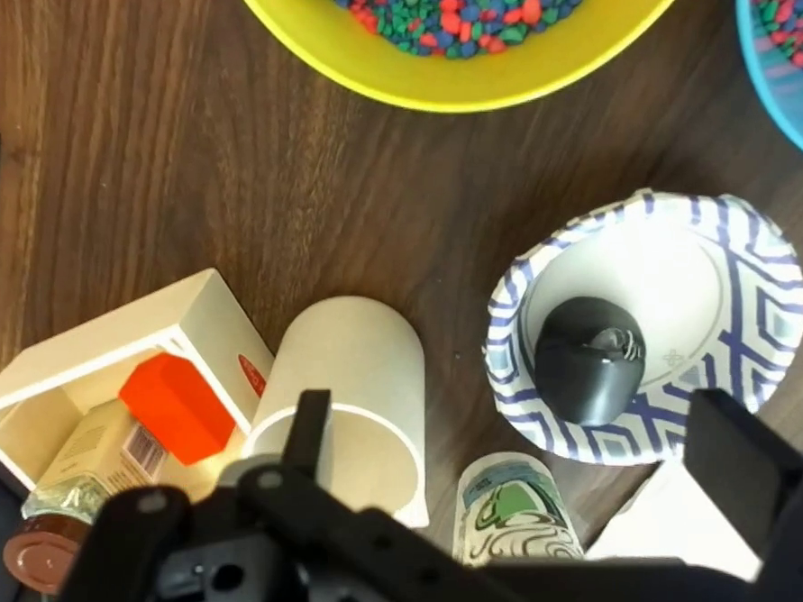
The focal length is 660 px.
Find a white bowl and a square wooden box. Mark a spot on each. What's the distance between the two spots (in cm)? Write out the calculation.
White bowl: at (679, 255), depth: about 32.1 cm
Square wooden box: at (187, 321), depth: about 30.0 cm
Gap in the image plane: about 23.4 cm
Depth gap = 32.1 - 30.0 = 2.1 cm
Distance = sqrt(gap in the image plane^2 + depth gap^2) = sqrt(23.4^2 + 2.1^2) = 23.5 cm
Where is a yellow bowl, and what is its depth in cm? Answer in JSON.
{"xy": [439, 84], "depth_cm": 24.1}
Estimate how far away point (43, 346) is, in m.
0.362
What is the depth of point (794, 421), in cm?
38.3
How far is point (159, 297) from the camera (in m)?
0.340
